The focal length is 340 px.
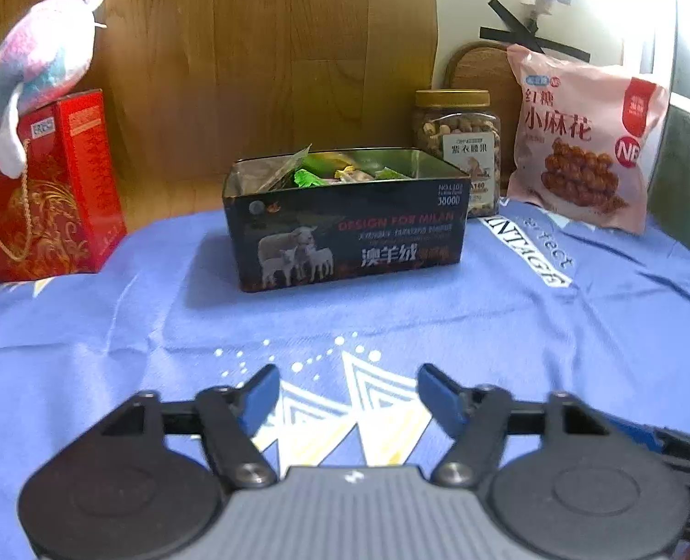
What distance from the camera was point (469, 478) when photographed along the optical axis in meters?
0.05

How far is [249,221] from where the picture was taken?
0.25 m

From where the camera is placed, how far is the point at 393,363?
0.705 ft

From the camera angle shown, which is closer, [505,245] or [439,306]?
[439,306]

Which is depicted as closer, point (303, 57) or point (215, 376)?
point (215, 376)

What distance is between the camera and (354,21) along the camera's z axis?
322 millimetres

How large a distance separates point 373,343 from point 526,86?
0.41 meters

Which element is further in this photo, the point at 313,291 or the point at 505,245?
the point at 505,245

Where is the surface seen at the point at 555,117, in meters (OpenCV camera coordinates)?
(0.272, -0.215, 0.347)

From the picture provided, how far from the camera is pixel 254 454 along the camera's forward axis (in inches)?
2.47

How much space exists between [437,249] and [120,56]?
44.4cm

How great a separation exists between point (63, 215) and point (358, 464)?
36.8 cm

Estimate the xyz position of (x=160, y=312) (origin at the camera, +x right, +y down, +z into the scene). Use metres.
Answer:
(-0.151, 0.025, 0.250)

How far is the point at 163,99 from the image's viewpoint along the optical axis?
0.34 meters

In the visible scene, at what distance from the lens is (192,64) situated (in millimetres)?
323

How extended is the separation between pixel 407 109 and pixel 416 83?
0.04 m

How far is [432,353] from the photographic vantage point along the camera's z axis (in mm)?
220
